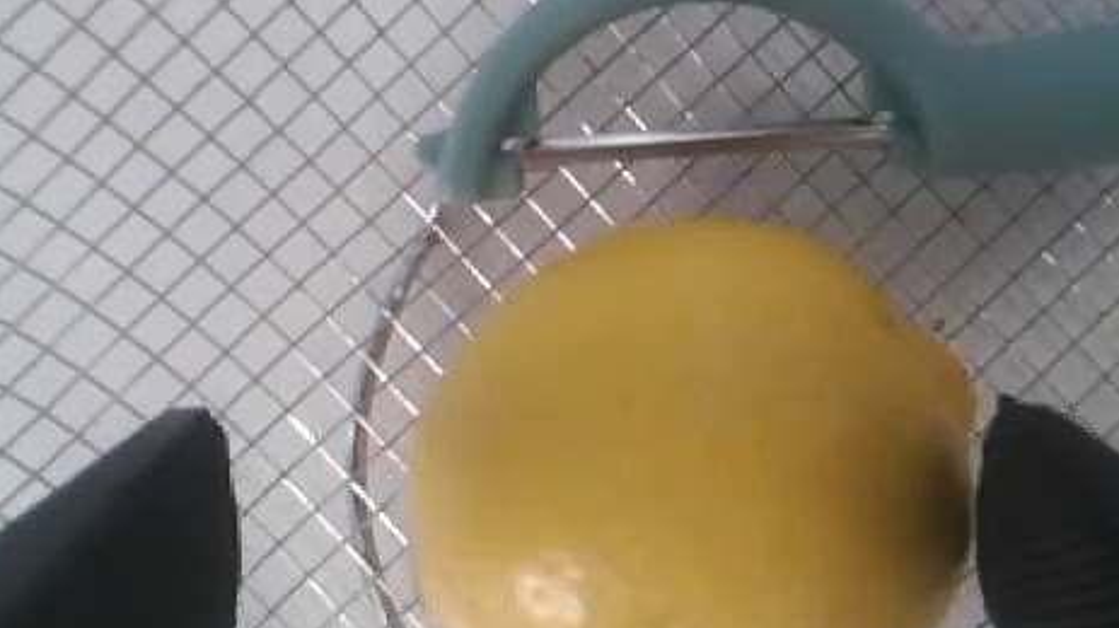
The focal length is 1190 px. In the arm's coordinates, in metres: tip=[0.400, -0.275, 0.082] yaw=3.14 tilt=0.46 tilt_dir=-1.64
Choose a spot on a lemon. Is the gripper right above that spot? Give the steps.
Lemon: at (682, 481)
Where the gripper would land: (609, 490)
Offset right in the image ≈ 0.006 m
Offset up in the image ≈ 0.003 m
Image right, in the arm's axes = (cos(yaw), sin(yaw)) = (cos(3.14), sin(3.14)) = (-1.000, 0.002)
Image up, in the arm's axes = (-sin(yaw), cos(yaw)) = (-0.002, -1.000)
Move = offset right × image right + offset up × image up = 0.006 × (-1.000, 0.002) + 0.003 × (-0.002, -1.000) = (-0.006, -0.003) m
Target = tip + move = (0.400, -0.275) + (-0.006, -0.003) = (0.394, -0.278) m
Length of the move = √((-0.006)² + (-0.003)²) = 0.007 m
Lined up (within 0.02 m)? 0.007 < 0.02, so yes
